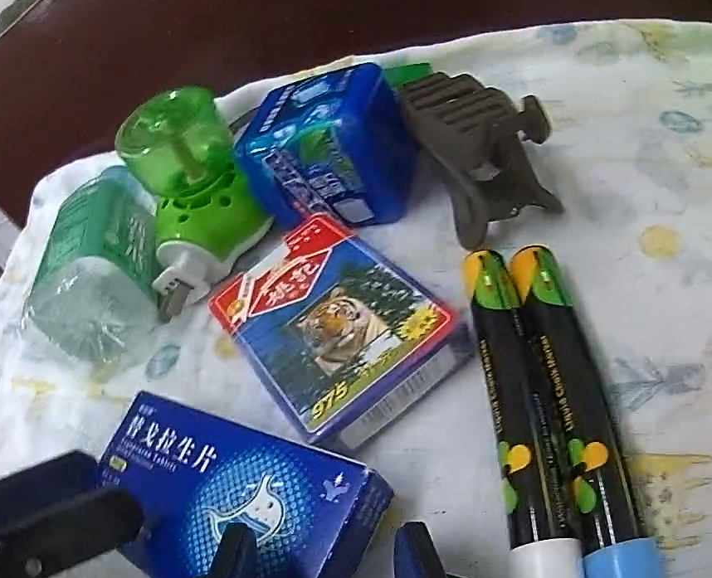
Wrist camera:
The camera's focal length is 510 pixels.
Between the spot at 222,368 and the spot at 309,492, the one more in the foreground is the spot at 309,492.
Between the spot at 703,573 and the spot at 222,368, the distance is 17.7 cm.
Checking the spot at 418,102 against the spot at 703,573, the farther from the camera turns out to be the spot at 418,102.
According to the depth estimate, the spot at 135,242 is 22.9 cm from the camera.
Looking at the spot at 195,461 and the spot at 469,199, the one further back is the spot at 469,199.
